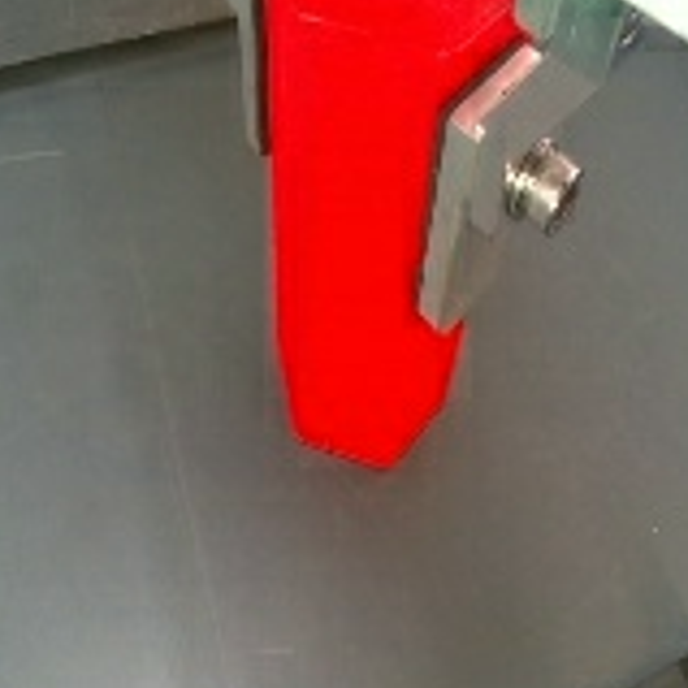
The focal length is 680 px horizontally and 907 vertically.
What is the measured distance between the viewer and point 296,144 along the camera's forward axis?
0.136 m

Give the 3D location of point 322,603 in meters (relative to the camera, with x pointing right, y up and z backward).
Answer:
(-0.005, -0.048, -0.169)

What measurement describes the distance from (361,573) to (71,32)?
17.4cm

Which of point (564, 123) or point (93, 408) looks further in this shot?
point (564, 123)

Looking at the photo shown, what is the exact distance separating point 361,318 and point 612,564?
0.084 m

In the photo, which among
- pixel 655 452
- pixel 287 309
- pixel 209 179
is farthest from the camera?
pixel 209 179

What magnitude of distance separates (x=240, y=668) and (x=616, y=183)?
17.6 centimetres

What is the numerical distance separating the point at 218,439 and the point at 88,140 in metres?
0.101

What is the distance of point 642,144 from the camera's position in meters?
0.250

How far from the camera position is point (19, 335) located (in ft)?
0.641

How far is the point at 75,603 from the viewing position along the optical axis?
0.164 meters

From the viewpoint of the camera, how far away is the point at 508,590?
174 millimetres

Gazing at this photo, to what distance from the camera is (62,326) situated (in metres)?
0.198

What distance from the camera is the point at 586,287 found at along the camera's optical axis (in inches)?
8.62

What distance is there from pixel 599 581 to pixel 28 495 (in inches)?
5.89

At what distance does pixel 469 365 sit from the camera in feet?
0.665

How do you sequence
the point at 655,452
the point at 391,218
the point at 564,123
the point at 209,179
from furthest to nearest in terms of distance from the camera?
the point at 564,123
the point at 209,179
the point at 655,452
the point at 391,218

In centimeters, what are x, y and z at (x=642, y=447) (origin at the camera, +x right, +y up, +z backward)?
(8.5, -2.2, -19.5)

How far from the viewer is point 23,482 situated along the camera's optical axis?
176 millimetres

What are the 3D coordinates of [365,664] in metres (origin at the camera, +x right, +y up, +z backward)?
(0.005, -0.058, -0.164)

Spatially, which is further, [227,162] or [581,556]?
[227,162]

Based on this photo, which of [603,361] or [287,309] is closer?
[287,309]

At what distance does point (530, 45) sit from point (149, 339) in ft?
0.411
